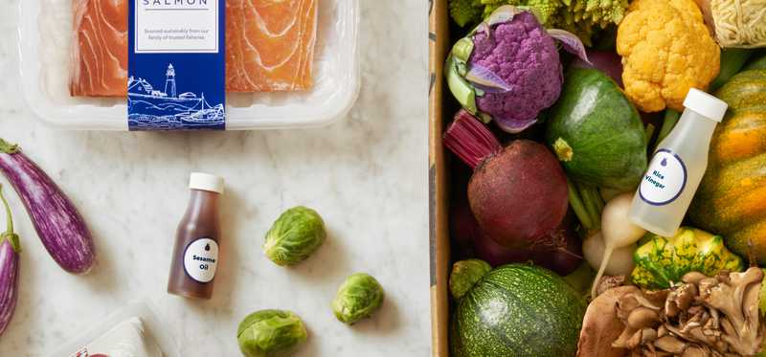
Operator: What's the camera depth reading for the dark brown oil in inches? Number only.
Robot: 26.1
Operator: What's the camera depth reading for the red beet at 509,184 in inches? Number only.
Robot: 25.8
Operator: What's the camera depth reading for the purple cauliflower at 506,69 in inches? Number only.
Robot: 25.8
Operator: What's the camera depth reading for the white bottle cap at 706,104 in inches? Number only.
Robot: 25.0
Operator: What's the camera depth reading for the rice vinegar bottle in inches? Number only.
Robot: 25.2
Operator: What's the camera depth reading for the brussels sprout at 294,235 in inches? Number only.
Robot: 25.9
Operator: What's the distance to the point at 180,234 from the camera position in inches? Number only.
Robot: 26.3
